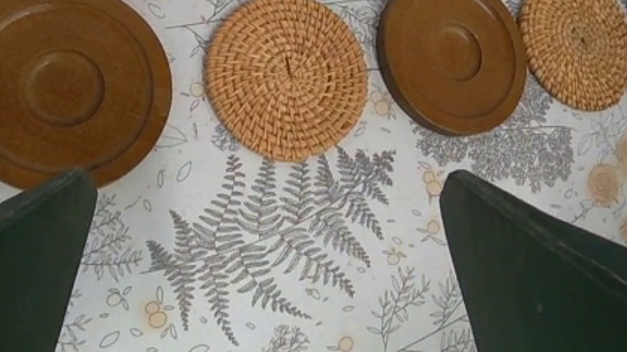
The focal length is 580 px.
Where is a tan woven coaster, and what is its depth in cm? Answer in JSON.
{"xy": [285, 60], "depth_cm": 33.8}
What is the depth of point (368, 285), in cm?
33.5
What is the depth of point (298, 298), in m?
0.319
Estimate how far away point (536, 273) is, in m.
0.099
